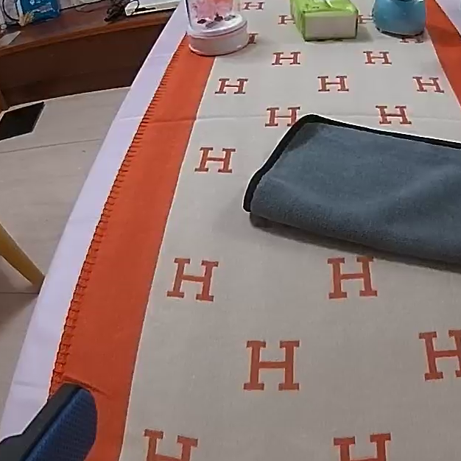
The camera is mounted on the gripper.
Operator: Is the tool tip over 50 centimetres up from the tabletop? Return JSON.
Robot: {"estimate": false}
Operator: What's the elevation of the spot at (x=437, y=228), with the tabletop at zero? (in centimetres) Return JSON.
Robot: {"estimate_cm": 1.7}
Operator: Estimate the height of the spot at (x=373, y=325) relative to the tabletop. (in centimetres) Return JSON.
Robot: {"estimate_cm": 0.0}
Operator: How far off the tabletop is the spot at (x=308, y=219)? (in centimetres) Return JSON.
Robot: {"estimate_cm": 2.1}
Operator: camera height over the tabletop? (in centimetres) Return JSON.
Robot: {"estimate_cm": 34.3}
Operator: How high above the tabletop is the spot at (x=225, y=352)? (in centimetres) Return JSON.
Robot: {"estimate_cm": 0.0}
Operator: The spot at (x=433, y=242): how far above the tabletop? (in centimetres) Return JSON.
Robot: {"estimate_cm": 2.0}
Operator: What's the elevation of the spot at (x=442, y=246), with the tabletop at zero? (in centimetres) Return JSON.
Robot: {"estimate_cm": 1.9}
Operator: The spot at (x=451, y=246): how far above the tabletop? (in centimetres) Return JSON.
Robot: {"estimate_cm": 2.0}
